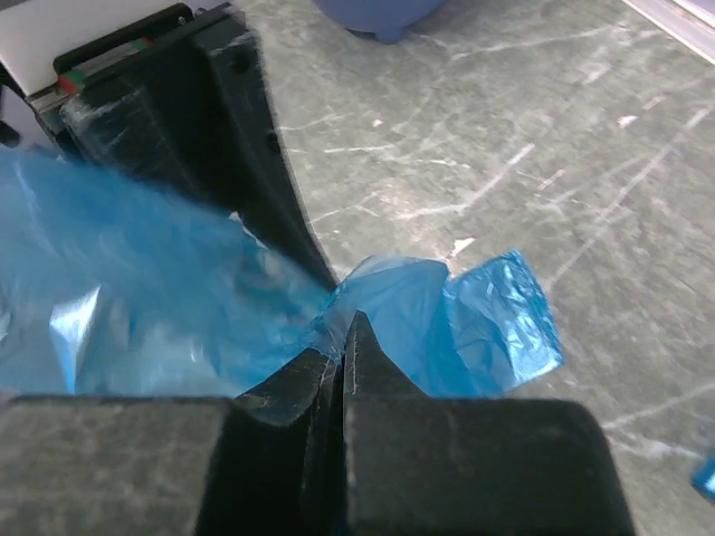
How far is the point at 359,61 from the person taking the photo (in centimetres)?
53.5

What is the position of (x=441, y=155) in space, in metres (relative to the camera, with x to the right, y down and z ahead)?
(0.081, -0.117, 0.469)

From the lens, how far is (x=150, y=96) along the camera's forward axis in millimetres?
143

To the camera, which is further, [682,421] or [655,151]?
[655,151]

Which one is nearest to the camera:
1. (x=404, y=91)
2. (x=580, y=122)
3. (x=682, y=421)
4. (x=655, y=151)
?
(x=682, y=421)

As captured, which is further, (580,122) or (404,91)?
(404,91)

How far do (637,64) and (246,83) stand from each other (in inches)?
17.08

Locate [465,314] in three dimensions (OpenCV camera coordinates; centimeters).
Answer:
(9.2, 4.5, 40.5)

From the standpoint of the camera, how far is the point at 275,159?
178mm

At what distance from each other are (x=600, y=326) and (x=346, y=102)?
36.7 centimetres

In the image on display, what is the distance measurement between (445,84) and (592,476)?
0.514 metres

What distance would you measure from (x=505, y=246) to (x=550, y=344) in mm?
100

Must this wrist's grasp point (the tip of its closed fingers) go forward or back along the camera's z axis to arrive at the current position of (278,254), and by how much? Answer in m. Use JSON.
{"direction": "forward", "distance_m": 0.042}

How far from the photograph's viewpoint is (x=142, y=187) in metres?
0.153

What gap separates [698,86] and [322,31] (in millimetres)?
423

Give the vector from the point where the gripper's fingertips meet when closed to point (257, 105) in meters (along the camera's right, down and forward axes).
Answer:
(-0.036, -0.079, 0.017)

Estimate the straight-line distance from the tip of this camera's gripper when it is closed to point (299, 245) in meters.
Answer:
0.053

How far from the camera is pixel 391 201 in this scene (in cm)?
47.4

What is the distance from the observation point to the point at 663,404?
353 millimetres

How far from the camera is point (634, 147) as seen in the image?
16.16 inches

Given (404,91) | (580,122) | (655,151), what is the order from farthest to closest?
1. (404,91)
2. (580,122)
3. (655,151)

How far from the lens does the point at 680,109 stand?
40.6 cm

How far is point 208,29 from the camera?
0.151m

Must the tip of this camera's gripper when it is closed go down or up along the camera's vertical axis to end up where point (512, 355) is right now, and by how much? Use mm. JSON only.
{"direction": "down", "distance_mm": 61}

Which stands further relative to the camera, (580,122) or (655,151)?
(580,122)

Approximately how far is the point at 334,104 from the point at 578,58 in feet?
0.886

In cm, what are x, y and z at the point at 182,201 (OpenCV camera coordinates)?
(-6.8, -2.4, 16.3)
